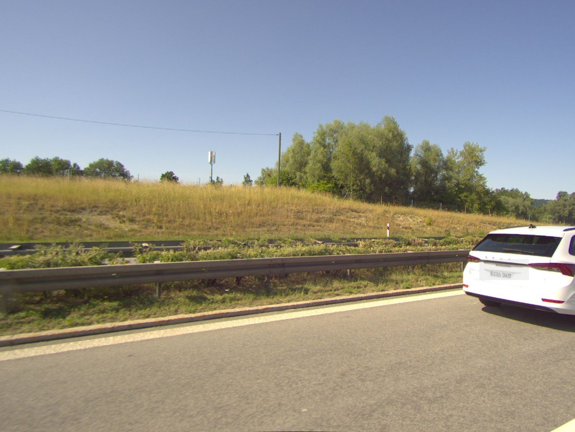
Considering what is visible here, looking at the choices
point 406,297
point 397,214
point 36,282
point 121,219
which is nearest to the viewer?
point 406,297

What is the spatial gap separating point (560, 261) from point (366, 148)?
47687 millimetres

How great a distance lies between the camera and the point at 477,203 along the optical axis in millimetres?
66028

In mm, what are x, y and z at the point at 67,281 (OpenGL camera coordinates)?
(-3042, -868, -4981)

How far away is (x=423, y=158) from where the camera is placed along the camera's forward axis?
6423 cm

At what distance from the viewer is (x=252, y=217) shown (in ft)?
90.3

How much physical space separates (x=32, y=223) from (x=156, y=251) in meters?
17.8

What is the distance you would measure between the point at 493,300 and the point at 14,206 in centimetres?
2515

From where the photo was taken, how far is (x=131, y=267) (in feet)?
17.6

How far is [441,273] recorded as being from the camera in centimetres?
377

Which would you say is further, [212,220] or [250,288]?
[212,220]

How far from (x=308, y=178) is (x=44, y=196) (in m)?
34.4

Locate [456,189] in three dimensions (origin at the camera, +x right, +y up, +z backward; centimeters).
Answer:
(3167, 473, -6533)

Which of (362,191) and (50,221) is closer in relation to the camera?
(50,221)

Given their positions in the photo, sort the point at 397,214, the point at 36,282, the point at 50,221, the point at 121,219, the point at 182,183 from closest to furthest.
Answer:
1. the point at 36,282
2. the point at 50,221
3. the point at 121,219
4. the point at 182,183
5. the point at 397,214

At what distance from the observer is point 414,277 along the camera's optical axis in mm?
3983

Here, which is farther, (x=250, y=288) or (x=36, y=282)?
(x=250, y=288)

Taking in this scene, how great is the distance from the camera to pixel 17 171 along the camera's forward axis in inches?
1018

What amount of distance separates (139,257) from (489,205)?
7266 cm

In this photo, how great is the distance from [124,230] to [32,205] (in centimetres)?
548

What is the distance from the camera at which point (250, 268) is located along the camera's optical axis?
6.27 metres

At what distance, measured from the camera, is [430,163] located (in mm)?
62741

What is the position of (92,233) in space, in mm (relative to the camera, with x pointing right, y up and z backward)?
(-11430, -996, -21105)
